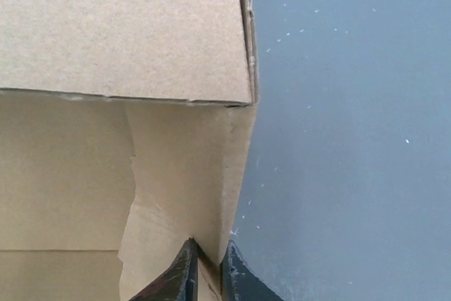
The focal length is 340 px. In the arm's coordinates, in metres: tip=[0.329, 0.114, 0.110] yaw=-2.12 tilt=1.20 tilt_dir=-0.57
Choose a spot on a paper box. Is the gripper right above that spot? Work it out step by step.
Paper box: pixel (47, 66)
Spot straight below the gripper: (212, 247)
Gap right in the image ≈ -0.049 m
Gap up in the image ≈ 0.036 m
Image right, in the arm's axes = (cos(yaw), sin(yaw)) = (cos(-2.12), sin(-2.12)) = (-0.522, -0.853)
Image up, in the arm's axes = (-sin(yaw), cos(yaw)) = (0.853, -0.522)
Move = gap right × image right + gap up × image up = -0.049 × (-0.522, -0.853) + 0.036 × (0.853, -0.522) = (0.056, 0.023) m
Goal = tip + move = (0.329, 0.114) + (0.056, 0.023) = (0.385, 0.137) m
Distance to move = √(0.056² + 0.023²) = 0.061 m
Lined up (within 0.02 m)? 0.061 ≥ 0.02, so no
